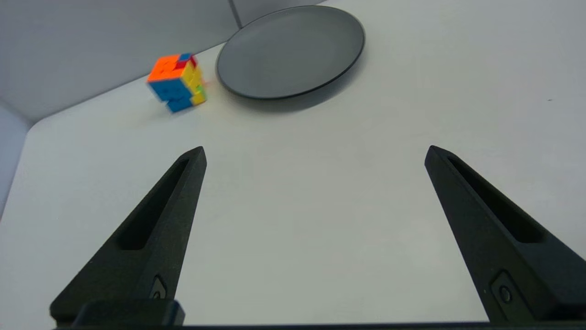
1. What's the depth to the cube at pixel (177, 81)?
15.7 in
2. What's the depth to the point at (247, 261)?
11.2 in
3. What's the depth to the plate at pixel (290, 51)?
18.0 in
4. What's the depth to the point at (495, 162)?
11.4 in
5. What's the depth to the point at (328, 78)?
15.5 in
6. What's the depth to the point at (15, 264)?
13.5 in
